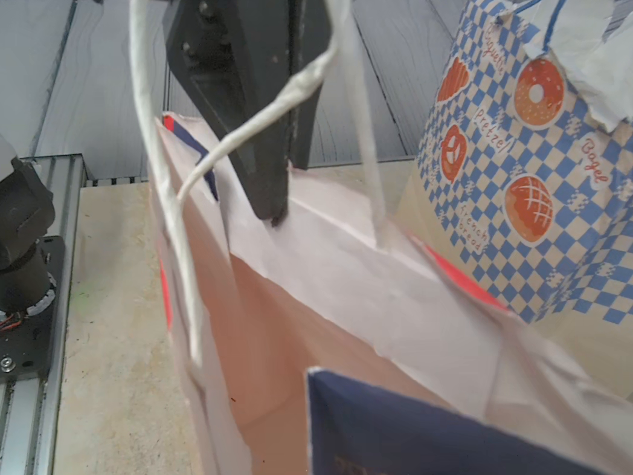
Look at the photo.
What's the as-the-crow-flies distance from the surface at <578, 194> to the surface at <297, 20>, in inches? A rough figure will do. roughly 10 inches
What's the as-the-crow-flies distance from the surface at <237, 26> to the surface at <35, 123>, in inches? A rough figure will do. roughly 23 inches
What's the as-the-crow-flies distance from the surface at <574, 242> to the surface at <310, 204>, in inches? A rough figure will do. roughly 9 inches
